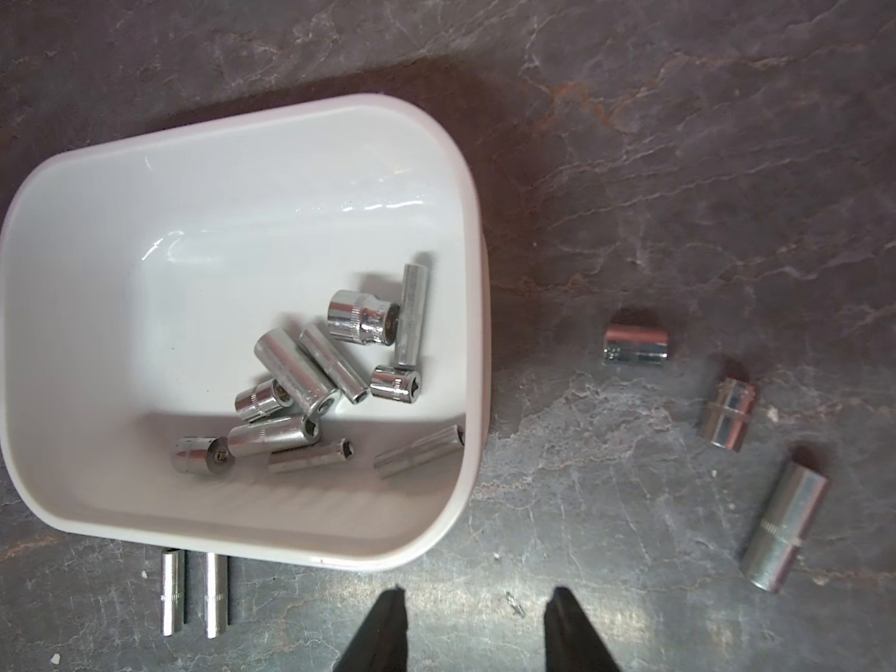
Distance, please: fingertips to the long chrome socket at (314, 393).
(A) 277 mm
(B) 80 mm
(C) 43 mm
(D) 149 mm
=> D
Which direction along each gripper axis, and how far, to get the fingertips on the chrome hex socket at (362, 320)?
(A) 51 mm left, then 15 mm up, then 129 mm forward
(B) 51 mm right, then 15 mm up, then 129 mm forward
=> A
